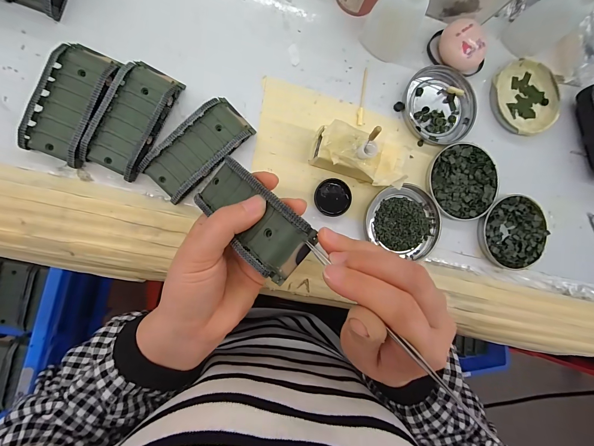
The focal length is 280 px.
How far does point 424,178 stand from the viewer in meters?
0.294

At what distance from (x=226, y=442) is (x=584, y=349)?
0.420 metres

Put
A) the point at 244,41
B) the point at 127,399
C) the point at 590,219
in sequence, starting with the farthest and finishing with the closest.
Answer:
the point at 590,219, the point at 244,41, the point at 127,399

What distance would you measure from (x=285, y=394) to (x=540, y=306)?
29.6 centimetres

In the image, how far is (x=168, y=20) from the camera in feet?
0.829

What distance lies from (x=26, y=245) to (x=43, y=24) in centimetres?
18.8

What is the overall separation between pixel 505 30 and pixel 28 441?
578 millimetres

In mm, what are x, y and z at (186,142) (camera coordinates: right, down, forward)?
(-96, -70, 243)

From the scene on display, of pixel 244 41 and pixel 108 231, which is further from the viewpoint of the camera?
pixel 244 41

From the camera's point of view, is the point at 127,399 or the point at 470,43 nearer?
the point at 127,399

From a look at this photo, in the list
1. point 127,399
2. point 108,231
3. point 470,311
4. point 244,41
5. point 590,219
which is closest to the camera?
point 127,399

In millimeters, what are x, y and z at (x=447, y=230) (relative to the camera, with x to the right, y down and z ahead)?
(157, 8, 293)

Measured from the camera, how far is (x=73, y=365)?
246 millimetres

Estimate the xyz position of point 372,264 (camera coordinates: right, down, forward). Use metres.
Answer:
(0.041, 0.022, 0.154)

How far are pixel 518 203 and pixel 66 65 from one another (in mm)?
444

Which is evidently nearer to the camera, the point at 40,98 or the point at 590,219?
the point at 40,98

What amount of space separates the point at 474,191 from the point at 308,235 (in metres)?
0.219

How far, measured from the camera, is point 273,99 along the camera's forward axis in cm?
26.9

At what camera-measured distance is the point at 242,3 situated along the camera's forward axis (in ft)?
0.870

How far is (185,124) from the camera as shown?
240mm

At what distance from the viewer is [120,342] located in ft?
0.727

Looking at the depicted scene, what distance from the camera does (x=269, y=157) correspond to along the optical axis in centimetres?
26.7

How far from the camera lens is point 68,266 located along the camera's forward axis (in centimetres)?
24.3
